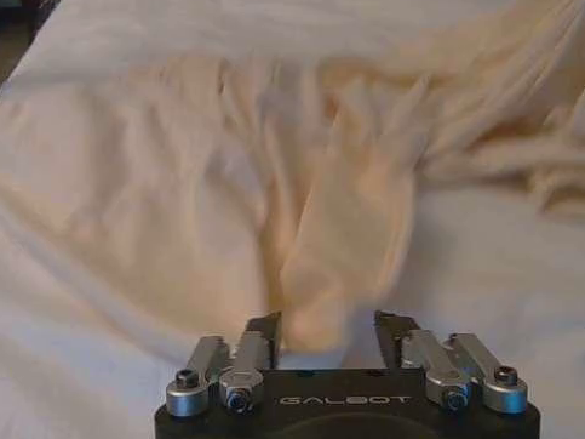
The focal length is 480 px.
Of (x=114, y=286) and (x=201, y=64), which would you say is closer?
(x=114, y=286)

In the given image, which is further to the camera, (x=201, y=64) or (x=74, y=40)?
(x=74, y=40)

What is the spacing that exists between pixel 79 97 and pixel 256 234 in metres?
0.214

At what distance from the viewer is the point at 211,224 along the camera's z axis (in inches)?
12.01

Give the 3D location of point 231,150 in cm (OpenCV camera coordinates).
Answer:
(-4.4, -5.0, 34.8)

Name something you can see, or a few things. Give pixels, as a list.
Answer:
- clothes (315, 200)

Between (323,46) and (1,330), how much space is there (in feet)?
1.730

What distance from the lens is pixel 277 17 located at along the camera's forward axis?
2.426 ft

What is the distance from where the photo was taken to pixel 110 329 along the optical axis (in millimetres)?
261

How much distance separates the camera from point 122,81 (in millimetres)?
426

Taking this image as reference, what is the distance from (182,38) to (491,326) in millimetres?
579

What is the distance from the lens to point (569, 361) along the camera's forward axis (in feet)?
0.830

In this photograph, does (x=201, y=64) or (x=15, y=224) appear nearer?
(x=15, y=224)

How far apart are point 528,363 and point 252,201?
191 mm

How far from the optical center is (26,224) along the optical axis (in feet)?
1.067

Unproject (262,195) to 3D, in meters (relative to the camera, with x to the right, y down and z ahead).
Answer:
(-0.020, -0.016, 0.326)

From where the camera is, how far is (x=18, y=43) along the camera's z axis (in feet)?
9.135

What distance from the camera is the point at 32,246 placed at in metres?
0.311
